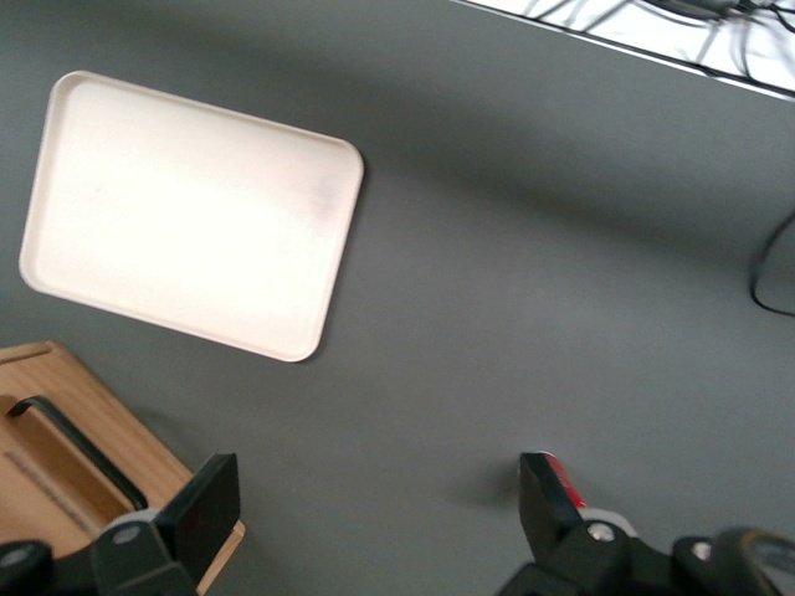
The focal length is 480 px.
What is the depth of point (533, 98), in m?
0.543
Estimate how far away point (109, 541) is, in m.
0.096
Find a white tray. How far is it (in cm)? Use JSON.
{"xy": [189, 216], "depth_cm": 57.4}
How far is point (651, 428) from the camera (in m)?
0.571
